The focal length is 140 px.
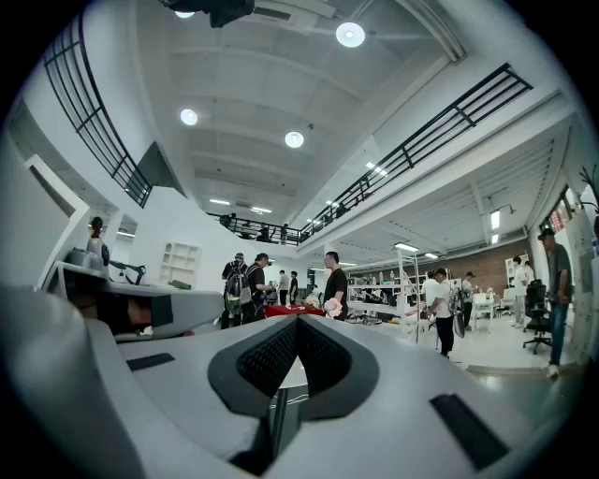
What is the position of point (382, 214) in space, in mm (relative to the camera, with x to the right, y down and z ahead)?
(1483, -552, 2303)

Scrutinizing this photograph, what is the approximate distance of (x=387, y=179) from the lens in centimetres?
261.1

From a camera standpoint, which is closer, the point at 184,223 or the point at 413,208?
the point at 413,208

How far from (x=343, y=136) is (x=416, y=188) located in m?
3.448

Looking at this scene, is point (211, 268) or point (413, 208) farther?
point (211, 268)

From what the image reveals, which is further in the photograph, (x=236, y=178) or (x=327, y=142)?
(x=236, y=178)

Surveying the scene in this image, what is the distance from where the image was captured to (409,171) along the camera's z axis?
5.672 ft

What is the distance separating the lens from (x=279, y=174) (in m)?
6.063

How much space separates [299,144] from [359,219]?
2654mm

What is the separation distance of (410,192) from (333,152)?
3.552 m

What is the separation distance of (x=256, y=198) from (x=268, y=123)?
4286 millimetres

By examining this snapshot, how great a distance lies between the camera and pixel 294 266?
664.2 cm

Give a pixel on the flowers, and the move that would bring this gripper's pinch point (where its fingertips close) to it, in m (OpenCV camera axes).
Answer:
(332,307), offset (0.235, 0.376, 0.814)

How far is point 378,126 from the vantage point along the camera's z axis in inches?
106.97

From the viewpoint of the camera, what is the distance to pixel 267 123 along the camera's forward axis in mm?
3705

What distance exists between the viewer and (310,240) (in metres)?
4.816

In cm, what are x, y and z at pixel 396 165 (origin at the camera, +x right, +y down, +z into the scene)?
(192.9, -160.6, 228.1)

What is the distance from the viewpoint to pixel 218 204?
7.763 metres
